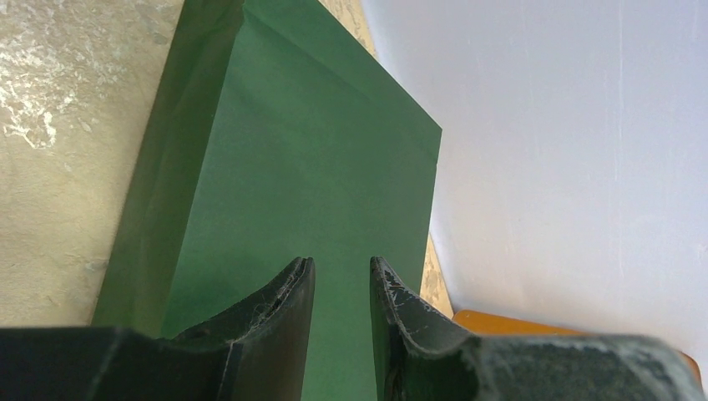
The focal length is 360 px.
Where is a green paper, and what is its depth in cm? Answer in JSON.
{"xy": [288, 156], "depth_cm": 20.5}
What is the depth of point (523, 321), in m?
0.571
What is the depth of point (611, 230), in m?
0.417
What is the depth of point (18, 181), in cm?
17.8
